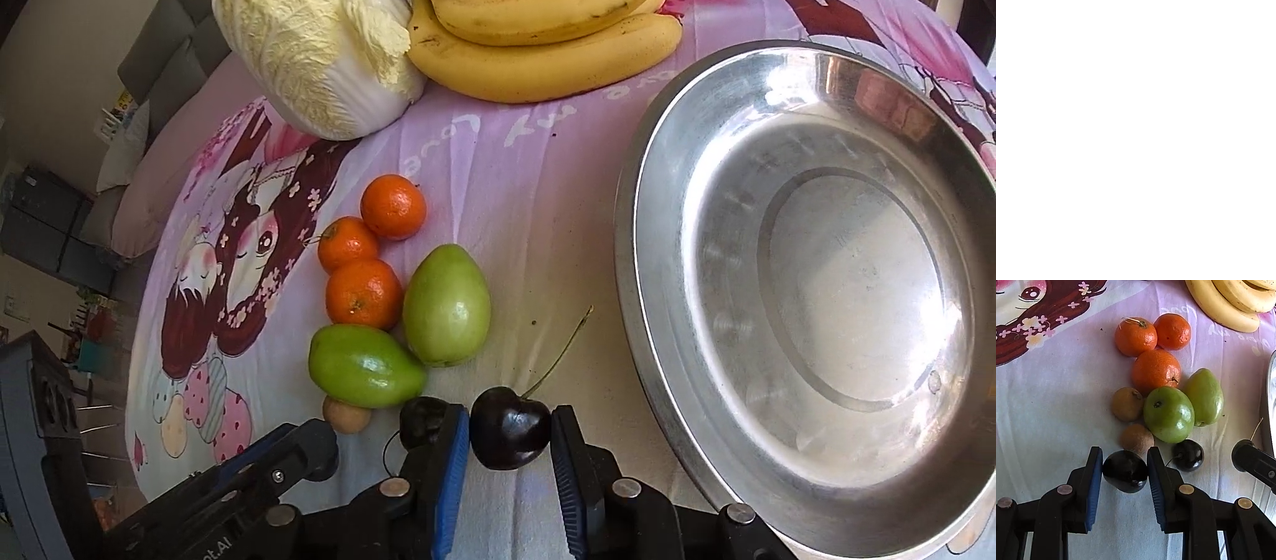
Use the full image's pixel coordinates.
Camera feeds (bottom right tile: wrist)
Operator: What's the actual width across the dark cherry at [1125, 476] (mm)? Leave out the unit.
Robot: 28
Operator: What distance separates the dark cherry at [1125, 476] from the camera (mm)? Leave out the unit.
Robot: 108
